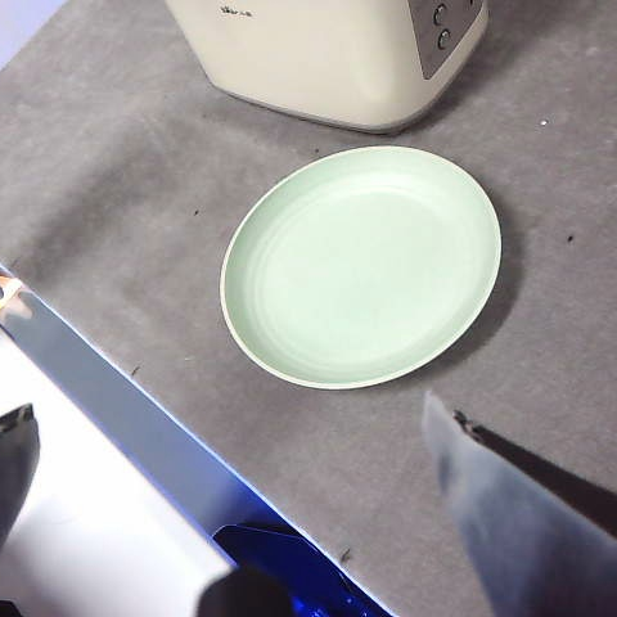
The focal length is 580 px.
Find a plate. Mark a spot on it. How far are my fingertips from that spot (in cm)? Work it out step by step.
Where the fingertips would meet: at (235, 418), depth ≈ 13.4 cm
Plate: at (361, 264), depth ≈ 42.6 cm
Ahead = object depth − fingertip depth = 42.6 − 13.4 = 29.2 cm
Right of the fingertips ≈ 9.2 cm
Down from the fingertips ≈ -5.7 cm
Total distance = √(ahead² + right² + down²) = √(29.2² + 9.2² + (-5.7)²) = 31.1 cm
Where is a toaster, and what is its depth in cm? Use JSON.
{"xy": [364, 64], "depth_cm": 40.5}
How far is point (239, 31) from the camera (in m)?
0.457
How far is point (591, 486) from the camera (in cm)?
9.5
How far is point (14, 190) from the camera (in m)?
0.670
